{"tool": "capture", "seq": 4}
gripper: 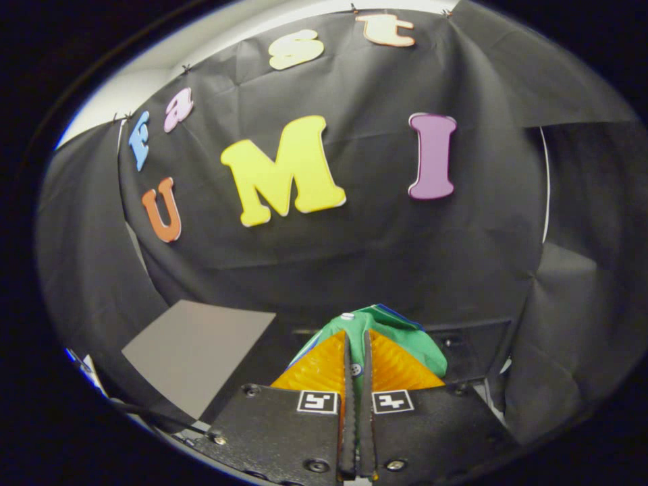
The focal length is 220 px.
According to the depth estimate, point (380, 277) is 69.6cm from the camera.
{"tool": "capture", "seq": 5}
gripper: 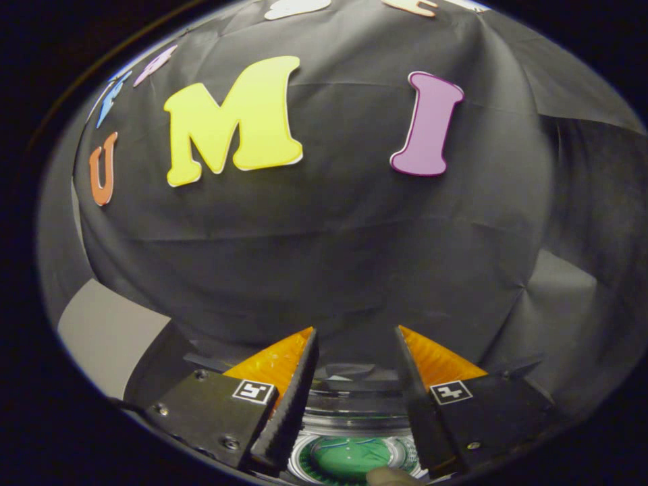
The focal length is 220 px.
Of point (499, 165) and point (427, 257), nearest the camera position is point (499, 165).
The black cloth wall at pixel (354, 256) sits 52.9cm from the camera.
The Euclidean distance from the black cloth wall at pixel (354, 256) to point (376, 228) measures 9.8cm.
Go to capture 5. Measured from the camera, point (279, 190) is 44.8cm away.
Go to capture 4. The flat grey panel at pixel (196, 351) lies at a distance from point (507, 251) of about 86.0cm.
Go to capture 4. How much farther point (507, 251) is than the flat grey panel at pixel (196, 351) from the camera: 17.0cm.
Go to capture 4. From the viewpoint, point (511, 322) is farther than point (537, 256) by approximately 9.0cm.
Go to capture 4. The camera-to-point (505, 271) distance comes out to 50.7cm.
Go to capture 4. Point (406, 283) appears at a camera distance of 68.7cm.
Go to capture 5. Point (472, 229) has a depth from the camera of 44.6cm.
